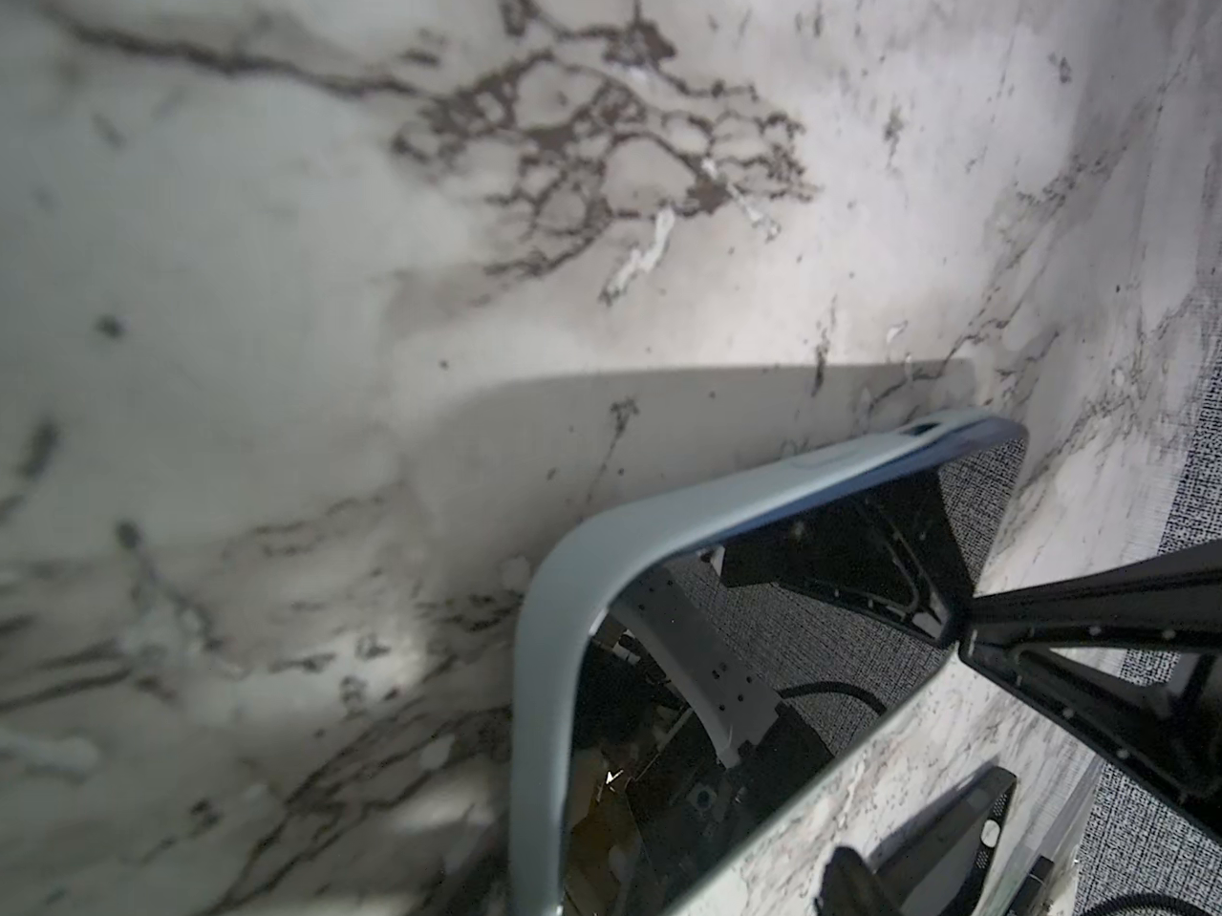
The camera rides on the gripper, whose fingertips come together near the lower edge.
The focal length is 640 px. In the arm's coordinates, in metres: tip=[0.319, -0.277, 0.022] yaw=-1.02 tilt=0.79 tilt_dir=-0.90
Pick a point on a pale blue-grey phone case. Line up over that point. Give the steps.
Pale blue-grey phone case: at (543, 677)
Going straight down, the gripper lands at: (625, 866)
Error right in the picture ~ -0.012 m
Error up in the picture ~ 0.037 m
Picture right, in the arm's axes = (cos(yaw), sin(yaw)) = (cos(-1.02), sin(-1.02)) = (0.523, -0.852)
Picture up, in the arm's axes = (-sin(yaw), cos(yaw)) = (0.852, 0.523)
Move = error right * picture right + error up * picture up = -0.012 * (0.523, -0.852) + 0.037 * (0.852, 0.523) = (0.025, 0.030) m
Goal = tip + move = (0.319, -0.277) + (0.025, 0.030) = (0.344, -0.247) m
Length of the move = sqrt(0.025**2 + 0.030**2) = 0.039 m
Lined up before moving (within 0.02 m)? 0.039 >= 0.02, so no
